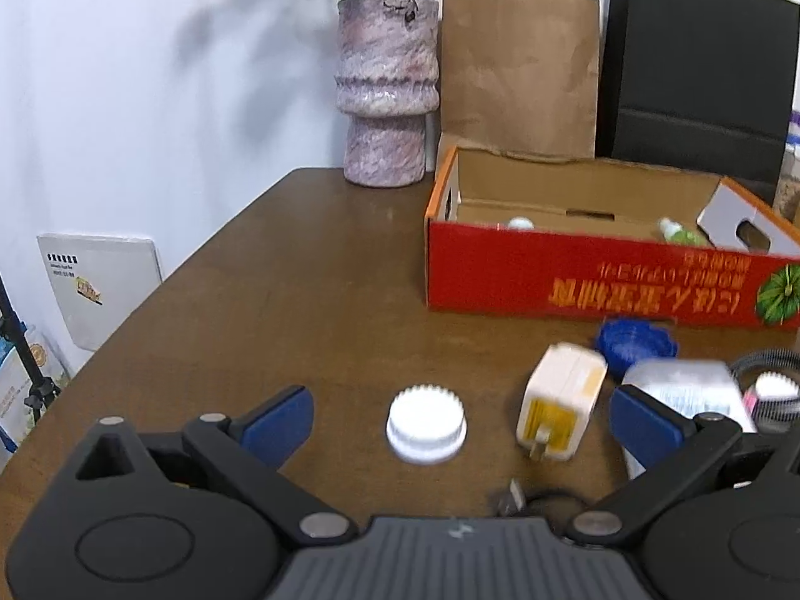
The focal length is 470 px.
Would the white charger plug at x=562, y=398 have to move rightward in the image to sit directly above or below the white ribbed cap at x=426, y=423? no
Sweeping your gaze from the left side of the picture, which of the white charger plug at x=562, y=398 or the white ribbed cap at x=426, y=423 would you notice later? the white charger plug
